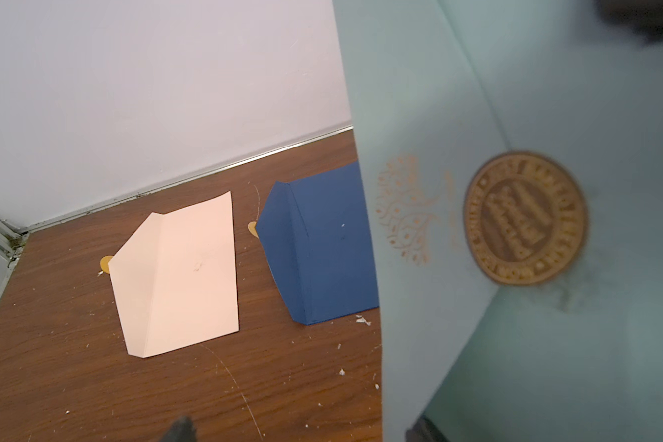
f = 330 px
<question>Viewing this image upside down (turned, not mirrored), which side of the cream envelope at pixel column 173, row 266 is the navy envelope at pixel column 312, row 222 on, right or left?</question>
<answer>Left.</answer>
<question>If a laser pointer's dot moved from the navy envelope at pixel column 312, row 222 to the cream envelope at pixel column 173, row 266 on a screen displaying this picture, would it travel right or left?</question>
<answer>Left.</answer>
